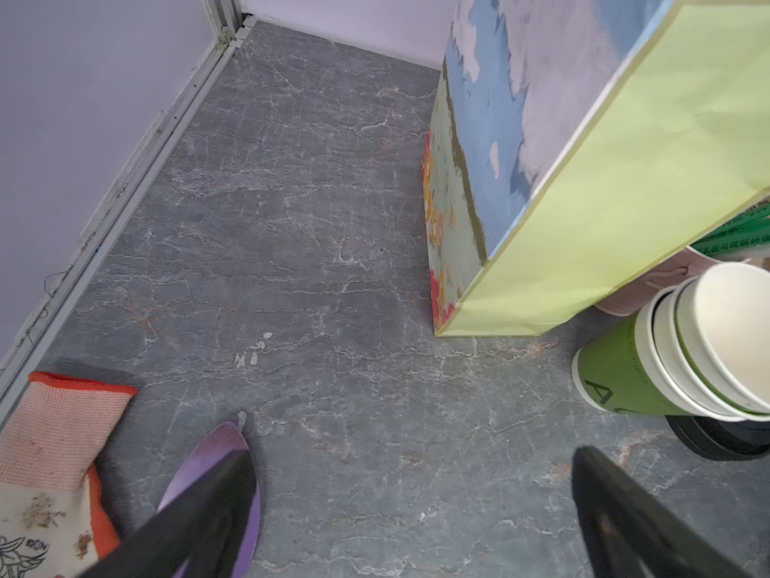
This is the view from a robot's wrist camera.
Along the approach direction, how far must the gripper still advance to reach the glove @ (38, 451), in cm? 9.6 cm
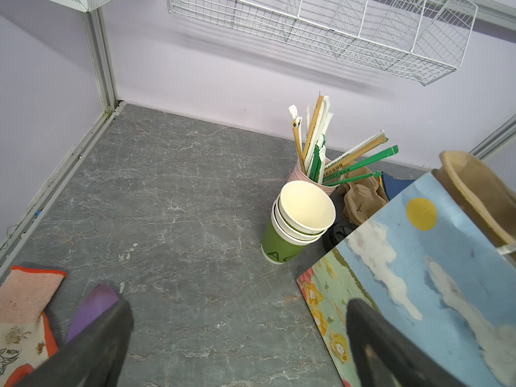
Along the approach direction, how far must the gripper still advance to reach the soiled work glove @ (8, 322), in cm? 12.1 cm
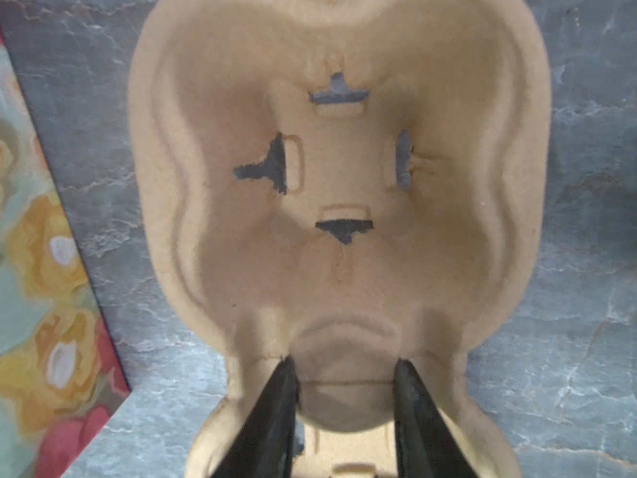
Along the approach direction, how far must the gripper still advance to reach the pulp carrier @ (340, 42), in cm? 3.8 cm
